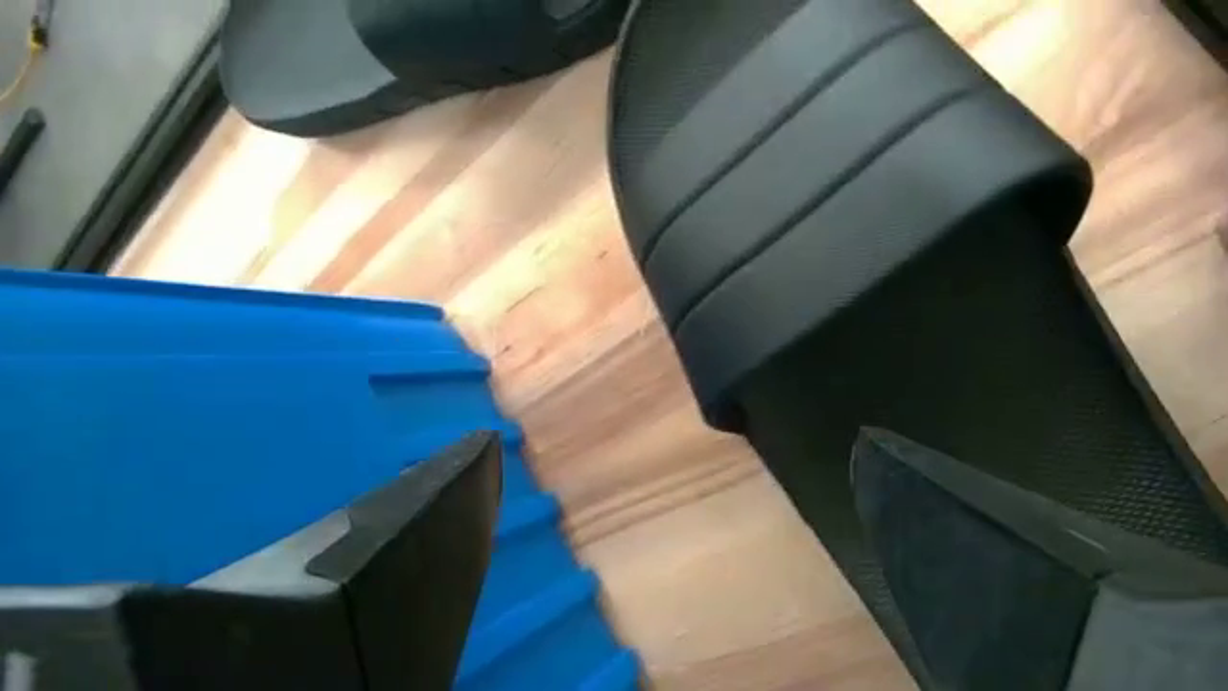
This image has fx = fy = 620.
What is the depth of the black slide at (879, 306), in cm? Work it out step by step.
True size ≈ 9.5 cm
Edge pixels: (693, 388), (1079, 219)
Size in pixels = √((1079 - 693)² + (388 - 219)²) = 421 px
Distance from the camera = focal length · true size / size in pixels = 620 · 9.5 / 421 = 14.0 cm
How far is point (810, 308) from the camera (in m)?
0.146
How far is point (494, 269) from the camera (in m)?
0.257
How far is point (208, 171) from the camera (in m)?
0.357
